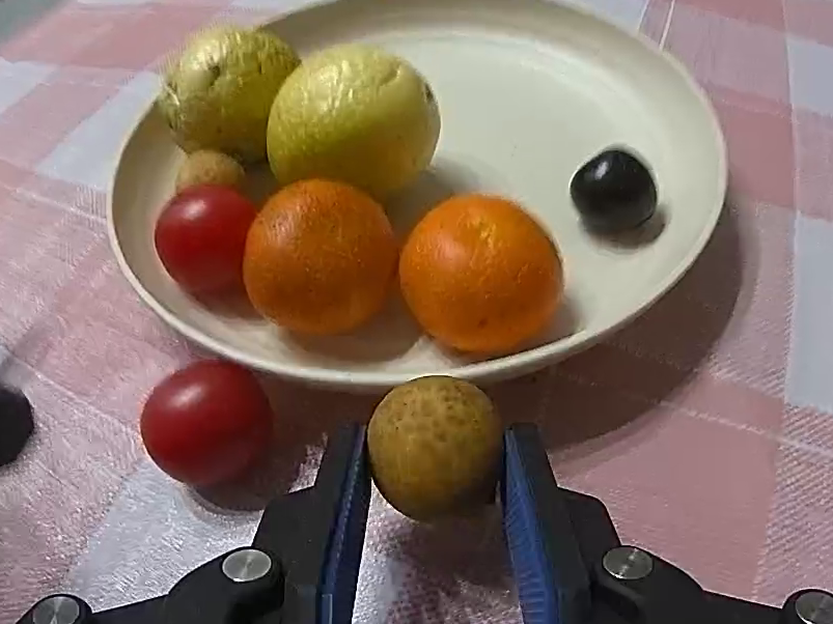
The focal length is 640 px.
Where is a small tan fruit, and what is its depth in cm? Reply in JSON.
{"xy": [434, 431], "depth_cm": 11.0}
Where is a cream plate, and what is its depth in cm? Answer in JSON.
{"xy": [537, 85], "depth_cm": 23.4}
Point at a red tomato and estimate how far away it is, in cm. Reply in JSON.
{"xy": [209, 422], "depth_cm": 13.4}
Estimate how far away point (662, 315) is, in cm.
17.2
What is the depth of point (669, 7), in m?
0.293
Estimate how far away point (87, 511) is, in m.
0.143
